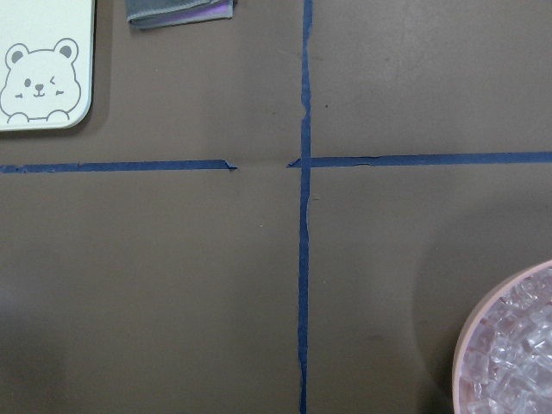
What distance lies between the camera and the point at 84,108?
1.505 feet

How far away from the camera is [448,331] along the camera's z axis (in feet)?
1.218

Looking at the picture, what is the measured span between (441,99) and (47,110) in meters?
0.437

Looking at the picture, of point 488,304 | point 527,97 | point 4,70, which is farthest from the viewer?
point 4,70

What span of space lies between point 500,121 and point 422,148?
75 millimetres

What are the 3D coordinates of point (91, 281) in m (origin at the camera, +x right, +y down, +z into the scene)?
(-0.208, 0.085, 0.447)

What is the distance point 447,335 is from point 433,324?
0.051ft

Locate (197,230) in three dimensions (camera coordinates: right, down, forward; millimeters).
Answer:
(-85, 27, 426)

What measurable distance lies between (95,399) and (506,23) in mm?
573

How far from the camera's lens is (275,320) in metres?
0.404

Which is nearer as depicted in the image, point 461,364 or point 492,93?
point 461,364

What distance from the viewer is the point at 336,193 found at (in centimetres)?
40.0

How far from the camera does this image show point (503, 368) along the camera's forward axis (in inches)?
12.31

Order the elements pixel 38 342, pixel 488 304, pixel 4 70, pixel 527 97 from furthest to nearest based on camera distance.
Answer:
pixel 4 70, pixel 38 342, pixel 527 97, pixel 488 304

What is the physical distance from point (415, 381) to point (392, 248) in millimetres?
125

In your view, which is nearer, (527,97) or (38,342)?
(527,97)

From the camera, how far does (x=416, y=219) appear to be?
0.383 meters

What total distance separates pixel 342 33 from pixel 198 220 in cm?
24.5

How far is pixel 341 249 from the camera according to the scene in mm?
396

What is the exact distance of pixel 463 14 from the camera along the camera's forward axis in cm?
38.7

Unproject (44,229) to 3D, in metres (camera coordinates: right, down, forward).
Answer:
(-0.270, 0.028, 0.463)

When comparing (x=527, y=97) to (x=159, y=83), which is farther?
(x=159, y=83)

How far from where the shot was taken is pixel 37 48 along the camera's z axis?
47.8 cm
